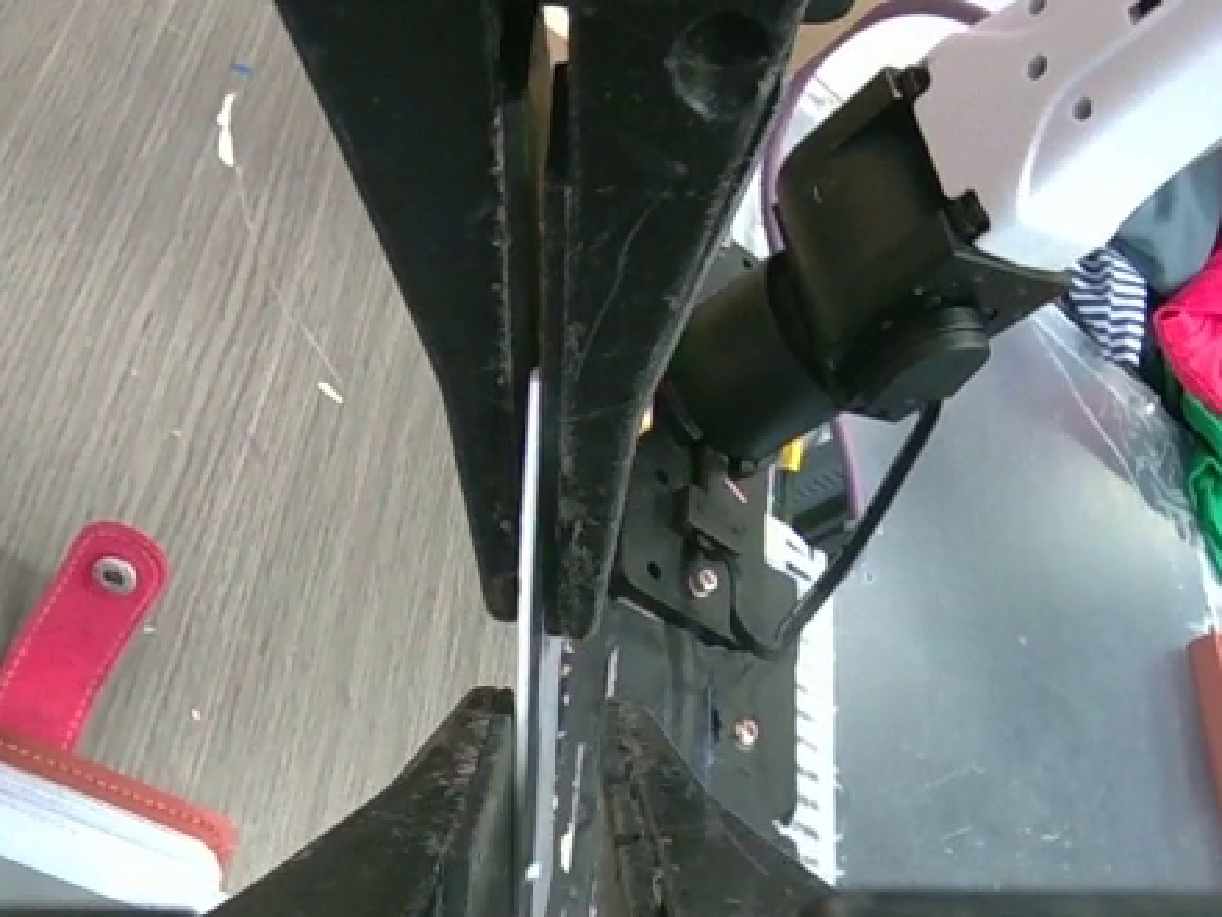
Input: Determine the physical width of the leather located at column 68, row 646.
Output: 20 millimeters or so.
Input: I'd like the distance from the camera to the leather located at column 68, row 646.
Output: Approximately 267 millimeters.
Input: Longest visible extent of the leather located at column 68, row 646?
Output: Estimated 52 millimeters.
